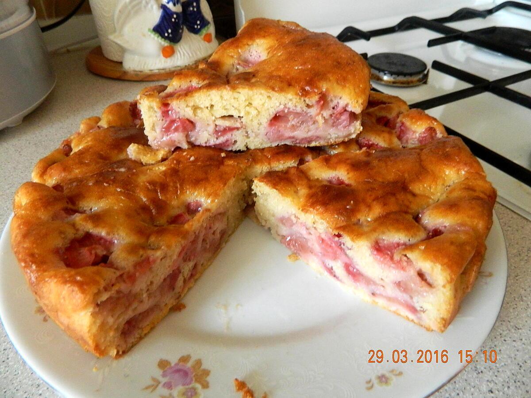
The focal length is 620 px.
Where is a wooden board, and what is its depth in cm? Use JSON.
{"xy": [123, 74], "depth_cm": 72.3}
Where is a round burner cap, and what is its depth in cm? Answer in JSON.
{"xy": [398, 69], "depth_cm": 66.0}
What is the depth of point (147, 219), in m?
0.468
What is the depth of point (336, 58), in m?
0.533
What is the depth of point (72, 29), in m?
0.783
